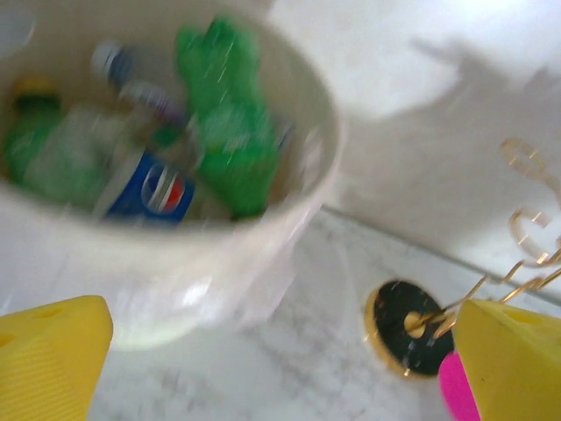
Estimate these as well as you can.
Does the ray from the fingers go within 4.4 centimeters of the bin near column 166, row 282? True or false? false
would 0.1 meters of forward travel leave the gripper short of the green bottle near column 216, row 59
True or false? true
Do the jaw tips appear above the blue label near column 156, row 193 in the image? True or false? false
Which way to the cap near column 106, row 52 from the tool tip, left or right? left
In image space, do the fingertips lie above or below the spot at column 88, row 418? above
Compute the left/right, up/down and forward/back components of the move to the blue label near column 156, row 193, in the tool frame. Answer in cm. left: 8.2 centimeters, down: 2.7 centimeters, forward: 12.6 centimeters
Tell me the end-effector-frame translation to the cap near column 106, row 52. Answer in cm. left: 16.5 centimeters, up: 4.4 centimeters, forward: 27.1 centimeters
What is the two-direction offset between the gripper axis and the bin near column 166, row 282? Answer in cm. left: 6.6 centimeters, down: 5.8 centimeters
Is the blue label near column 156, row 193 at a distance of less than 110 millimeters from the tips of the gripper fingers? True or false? false
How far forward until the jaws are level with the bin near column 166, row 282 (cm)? 7.8 centimeters
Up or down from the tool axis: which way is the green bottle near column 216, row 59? up
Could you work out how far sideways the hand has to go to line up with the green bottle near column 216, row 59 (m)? left: 0.049 meters
